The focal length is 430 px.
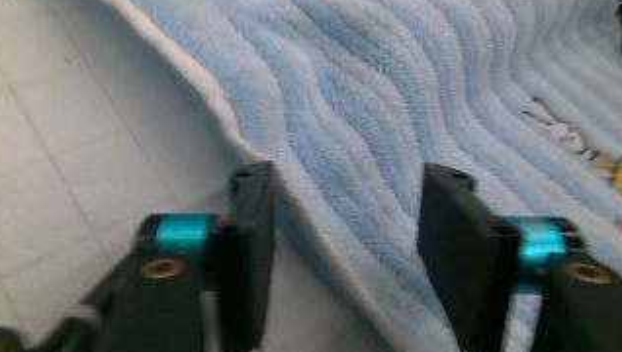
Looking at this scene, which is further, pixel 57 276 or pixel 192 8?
pixel 192 8

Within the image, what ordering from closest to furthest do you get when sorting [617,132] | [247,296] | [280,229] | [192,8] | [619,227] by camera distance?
[247,296]
[280,229]
[192,8]
[619,227]
[617,132]

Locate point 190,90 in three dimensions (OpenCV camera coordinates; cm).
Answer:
(-3.3, -2.3, 11.7)

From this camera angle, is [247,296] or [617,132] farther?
[617,132]

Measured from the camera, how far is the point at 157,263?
0.226ft

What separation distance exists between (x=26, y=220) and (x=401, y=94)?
0.362 feet

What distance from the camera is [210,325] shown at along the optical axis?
0.272 ft

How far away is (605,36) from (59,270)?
27.9 centimetres

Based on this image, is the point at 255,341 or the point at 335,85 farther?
the point at 335,85

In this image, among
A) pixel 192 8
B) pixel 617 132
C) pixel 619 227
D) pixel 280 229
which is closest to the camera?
pixel 280 229

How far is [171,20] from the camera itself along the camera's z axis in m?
0.117

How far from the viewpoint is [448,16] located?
15.8 centimetres

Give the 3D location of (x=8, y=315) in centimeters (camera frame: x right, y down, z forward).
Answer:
(-6.1, 2.8, 8.4)

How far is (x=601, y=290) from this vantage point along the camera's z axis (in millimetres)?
62

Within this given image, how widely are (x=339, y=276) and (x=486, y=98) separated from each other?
10.3 cm

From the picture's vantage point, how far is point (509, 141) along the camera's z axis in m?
0.159

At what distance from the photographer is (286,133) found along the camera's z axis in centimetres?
11.1

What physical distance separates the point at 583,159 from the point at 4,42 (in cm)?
20.3

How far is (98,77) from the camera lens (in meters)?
0.120

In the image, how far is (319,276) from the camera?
11.0cm

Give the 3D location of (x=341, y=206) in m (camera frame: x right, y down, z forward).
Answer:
(0.007, 0.007, 0.103)

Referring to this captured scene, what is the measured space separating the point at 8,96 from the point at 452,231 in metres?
0.113

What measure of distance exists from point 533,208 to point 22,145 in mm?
147
